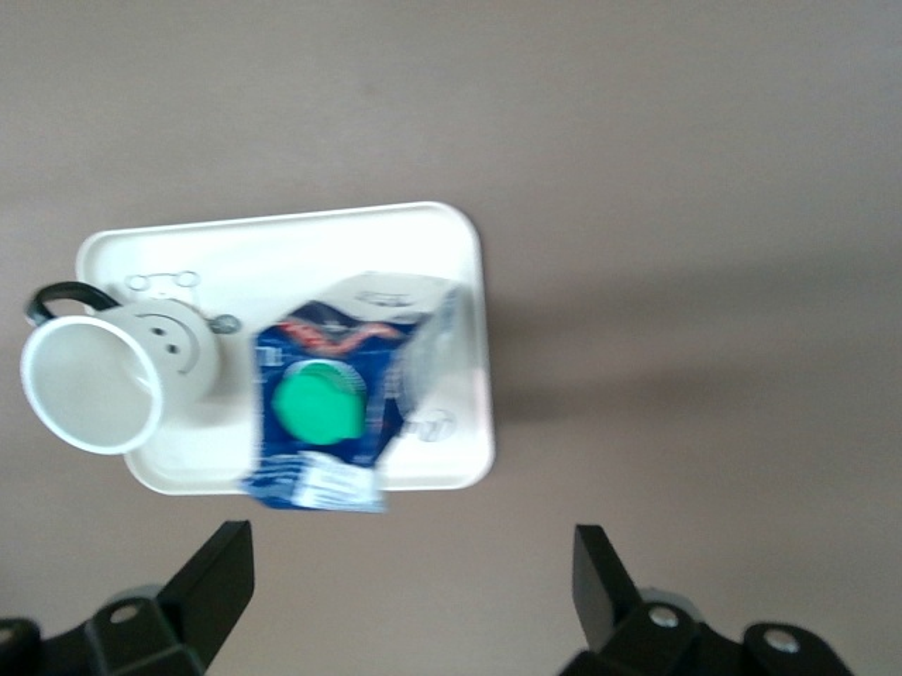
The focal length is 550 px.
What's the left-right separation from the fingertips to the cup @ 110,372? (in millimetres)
left: 247 mm
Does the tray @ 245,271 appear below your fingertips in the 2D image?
no
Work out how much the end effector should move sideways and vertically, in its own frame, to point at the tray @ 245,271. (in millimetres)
left: 145 mm / up: 83 mm
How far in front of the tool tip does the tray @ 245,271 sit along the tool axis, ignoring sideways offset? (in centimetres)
approximately 26.1 cm
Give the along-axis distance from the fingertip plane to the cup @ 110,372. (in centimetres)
approximately 24.9 cm
